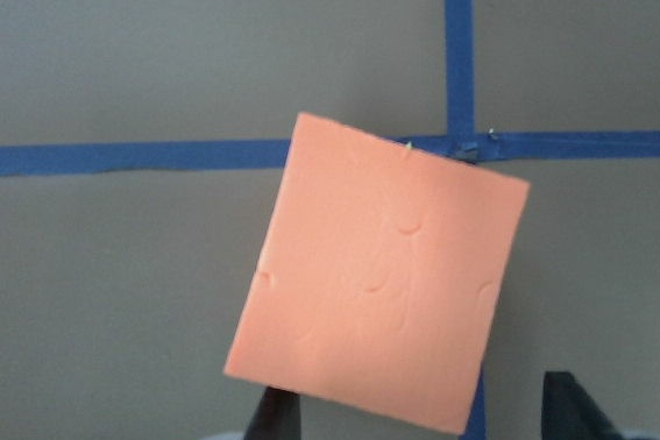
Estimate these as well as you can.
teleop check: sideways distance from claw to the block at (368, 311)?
0.6 inches left
